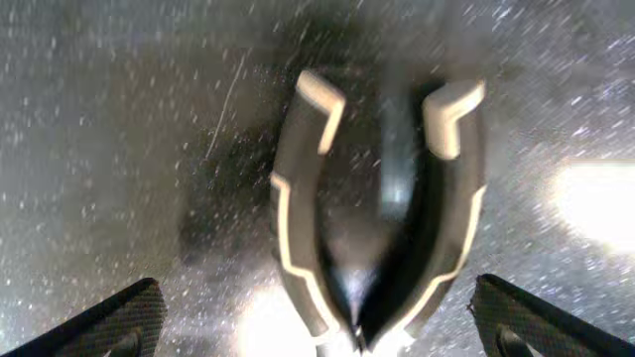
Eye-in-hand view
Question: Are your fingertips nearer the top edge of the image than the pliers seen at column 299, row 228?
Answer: No.

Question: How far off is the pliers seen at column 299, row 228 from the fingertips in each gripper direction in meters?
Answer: Move the gripper 0.004 meters left, 0.019 meters up and 0.009 meters forward.

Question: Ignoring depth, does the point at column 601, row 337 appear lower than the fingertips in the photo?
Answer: Yes.

